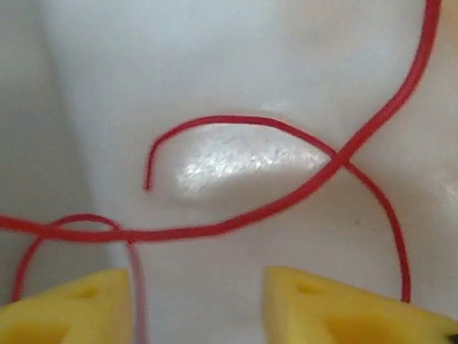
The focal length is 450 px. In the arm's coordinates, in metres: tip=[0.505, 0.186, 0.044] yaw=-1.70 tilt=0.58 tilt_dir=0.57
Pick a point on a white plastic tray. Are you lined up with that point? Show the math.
White plastic tray: pixel (280, 13)
Where the gripper would land: (232, 255)
Gap right in the picture ≈ 0.013 m
Gap up in the picture ≈ 0.060 m
Picture right, in the arm's axes = (cos(yaw), sin(yaw)) = (cos(-1.70), sin(-1.70)) = (-0.129, -0.992)
Picture up, in the arm's axes = (-sin(yaw), cos(yaw)) = (0.992, -0.129)
Move = gap right × picture right + gap up × picture up = 0.013 × (-0.129, -0.992) + 0.060 × (0.992, -0.129) = (0.058, -0.021) m
New position = tip + move = (0.505, 0.186) + (0.058, -0.021) = (0.563, 0.165) m
Distance to move = √(0.058² + (-0.021)²) = 0.062 m
Lined up (within 0.02 m)? 0.062 ≥ 0.02, so no
